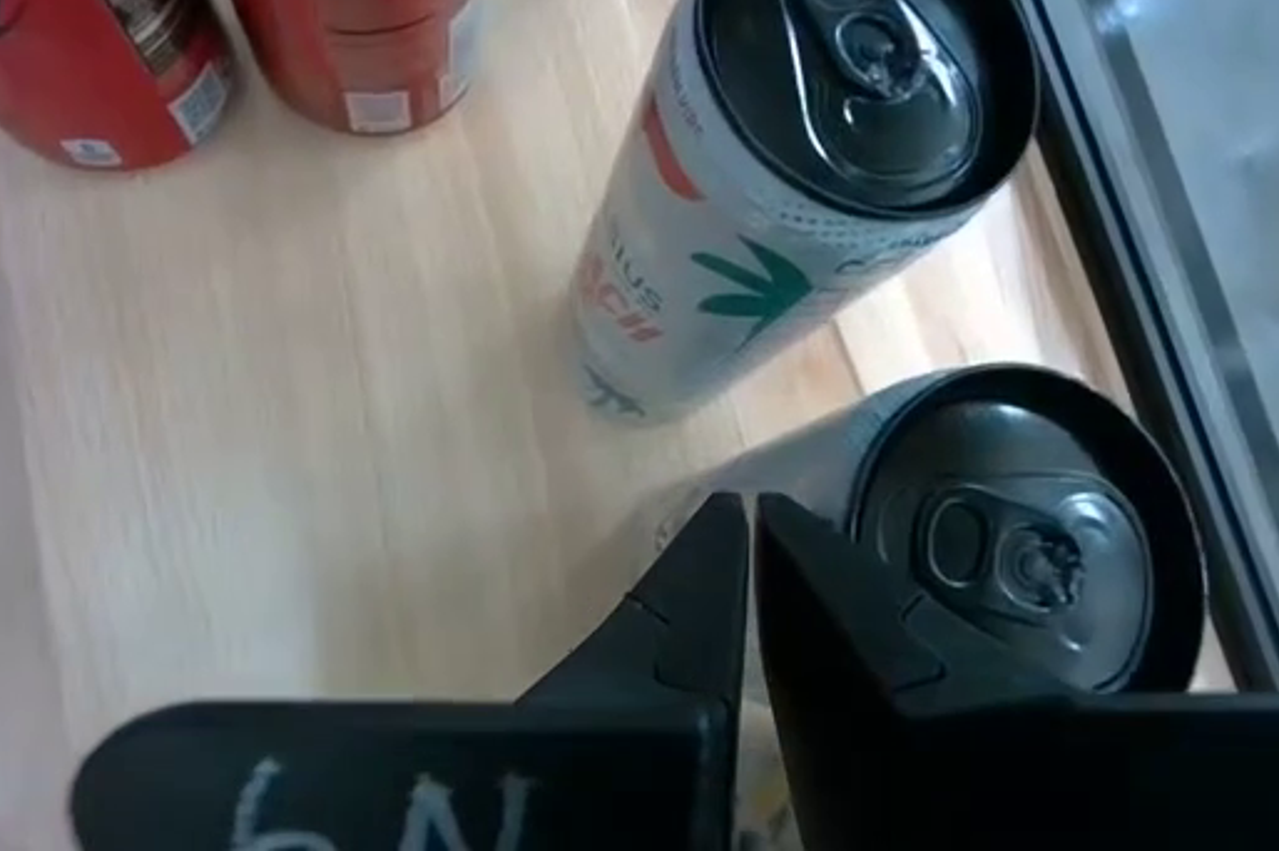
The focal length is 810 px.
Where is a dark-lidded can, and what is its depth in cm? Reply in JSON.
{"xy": [832, 125], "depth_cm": 11.3}
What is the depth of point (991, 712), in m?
0.042
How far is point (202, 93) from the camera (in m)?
0.217
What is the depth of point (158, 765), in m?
0.036
